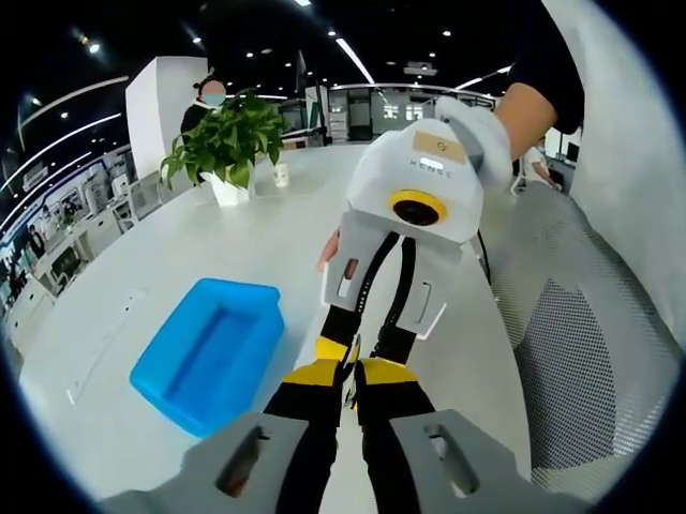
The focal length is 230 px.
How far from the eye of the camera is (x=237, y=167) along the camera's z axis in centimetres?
50.5

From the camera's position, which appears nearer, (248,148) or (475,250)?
(475,250)

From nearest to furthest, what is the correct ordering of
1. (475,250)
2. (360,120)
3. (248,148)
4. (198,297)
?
(198,297)
(475,250)
(248,148)
(360,120)

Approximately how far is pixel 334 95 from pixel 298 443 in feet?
21.172

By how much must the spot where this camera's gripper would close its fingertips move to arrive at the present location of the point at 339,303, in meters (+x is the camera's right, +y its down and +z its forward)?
(-0.009, -0.030, 0.027)

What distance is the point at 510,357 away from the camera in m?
0.181

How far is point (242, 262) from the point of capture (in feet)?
1.180

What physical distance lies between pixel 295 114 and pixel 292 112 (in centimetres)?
11.4

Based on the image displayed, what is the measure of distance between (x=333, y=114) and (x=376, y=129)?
3.987ft

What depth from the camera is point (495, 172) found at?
0.092m

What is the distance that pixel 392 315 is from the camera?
0.138 m

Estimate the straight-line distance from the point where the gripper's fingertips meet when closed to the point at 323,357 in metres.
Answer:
0.029

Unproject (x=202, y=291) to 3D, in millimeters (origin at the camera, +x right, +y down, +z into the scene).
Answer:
(-181, 42, 238)

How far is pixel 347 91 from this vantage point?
4.722m

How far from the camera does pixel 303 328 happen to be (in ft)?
0.806

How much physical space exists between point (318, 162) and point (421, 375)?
1.062 m

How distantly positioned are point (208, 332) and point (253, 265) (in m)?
0.146

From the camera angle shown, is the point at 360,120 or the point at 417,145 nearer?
the point at 417,145

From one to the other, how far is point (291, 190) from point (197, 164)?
308 millimetres

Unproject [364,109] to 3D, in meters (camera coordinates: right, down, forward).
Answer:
(0.461, -3.885, 4.993)

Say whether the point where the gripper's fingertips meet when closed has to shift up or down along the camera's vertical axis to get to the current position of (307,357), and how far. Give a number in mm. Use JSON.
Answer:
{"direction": "down", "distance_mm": 42}

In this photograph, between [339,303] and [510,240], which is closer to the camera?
[339,303]

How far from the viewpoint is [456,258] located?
13.7 centimetres

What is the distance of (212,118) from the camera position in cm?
47.4

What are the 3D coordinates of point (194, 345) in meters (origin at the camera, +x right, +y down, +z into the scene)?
(-0.184, 0.105, 0.213)

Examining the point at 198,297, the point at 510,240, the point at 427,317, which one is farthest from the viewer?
the point at 510,240

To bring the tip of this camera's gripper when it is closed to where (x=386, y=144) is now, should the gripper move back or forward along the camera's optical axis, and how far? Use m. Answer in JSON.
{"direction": "back", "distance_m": 0.024}
